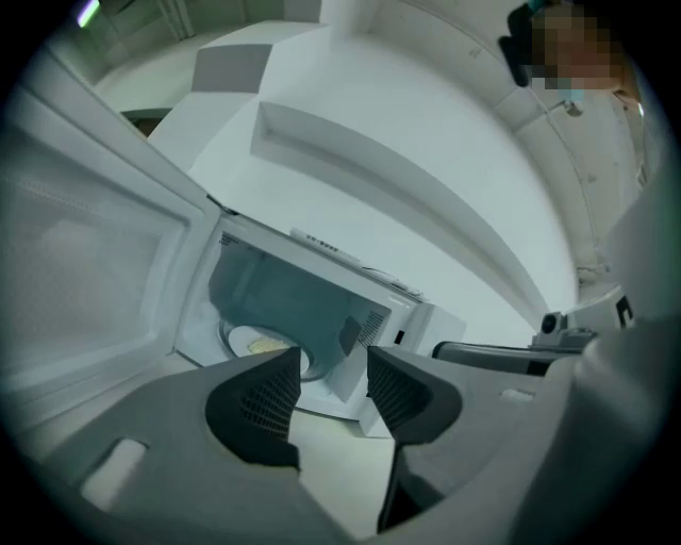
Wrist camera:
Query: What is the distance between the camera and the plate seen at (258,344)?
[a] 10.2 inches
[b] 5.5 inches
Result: a
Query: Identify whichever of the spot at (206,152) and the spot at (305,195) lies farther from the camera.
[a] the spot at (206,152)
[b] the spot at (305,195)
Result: b
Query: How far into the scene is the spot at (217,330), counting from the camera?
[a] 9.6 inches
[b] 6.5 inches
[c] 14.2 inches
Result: a
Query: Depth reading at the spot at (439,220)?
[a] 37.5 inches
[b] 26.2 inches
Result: b
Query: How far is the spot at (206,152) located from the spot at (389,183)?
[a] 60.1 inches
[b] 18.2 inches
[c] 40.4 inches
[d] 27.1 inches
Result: d
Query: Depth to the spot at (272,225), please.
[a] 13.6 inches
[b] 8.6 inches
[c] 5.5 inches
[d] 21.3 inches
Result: d
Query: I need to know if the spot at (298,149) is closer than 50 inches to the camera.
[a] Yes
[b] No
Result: a
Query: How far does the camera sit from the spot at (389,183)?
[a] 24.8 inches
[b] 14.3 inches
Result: a
